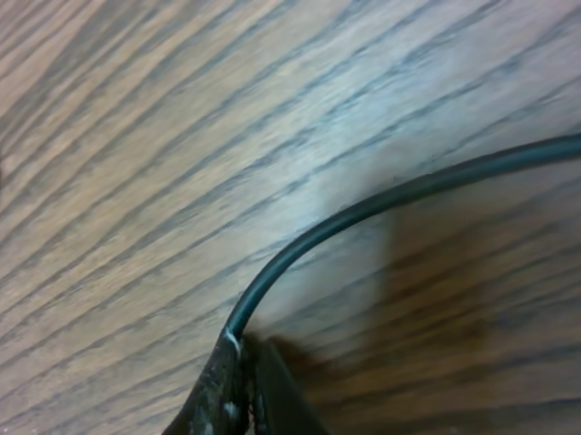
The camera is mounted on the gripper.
Operator: From where this photo was taken, how far away is the spot at x=383, y=332, in inches? Leave out the unit.
Robot: 3.6
Operator: What depth does the camera see the spot at x=195, y=138 at, in inches? Leave out the unit.
Robot: 4.0
Operator: Which one is closer to the lens, the spot at x=488, y=318 or the spot at x=118, y=361, in this image?
Robot: spot at x=488, y=318
Operator: Quick one: depth of the spot at x=556, y=415, in inches? Leave out the unit.
Robot: 3.2
